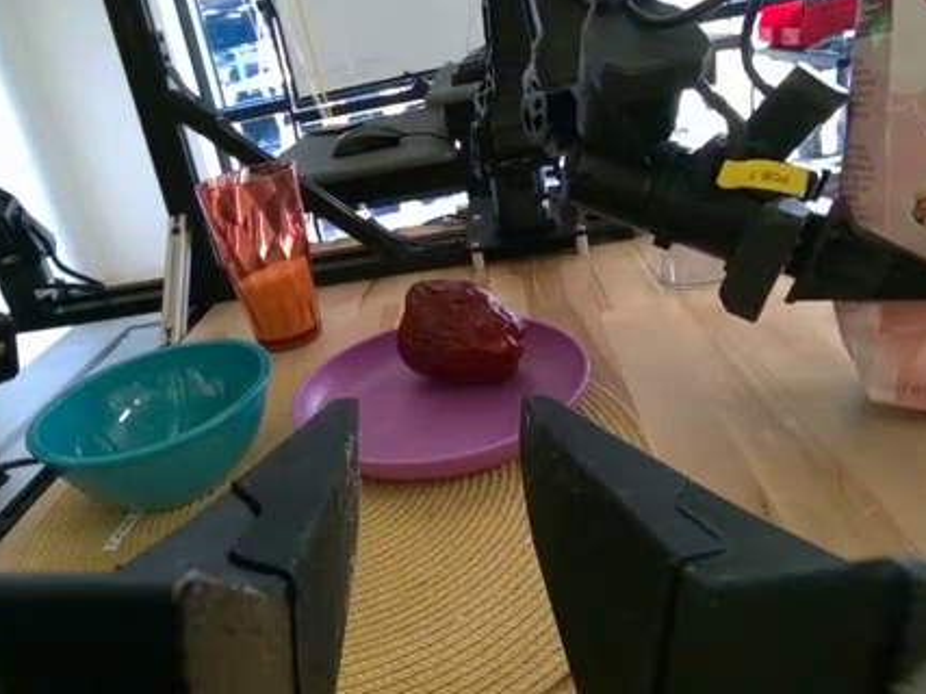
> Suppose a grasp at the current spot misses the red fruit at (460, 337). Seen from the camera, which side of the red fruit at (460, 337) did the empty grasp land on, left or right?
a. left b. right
a. left
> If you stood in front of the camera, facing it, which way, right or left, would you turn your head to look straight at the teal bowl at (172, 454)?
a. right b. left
a. right
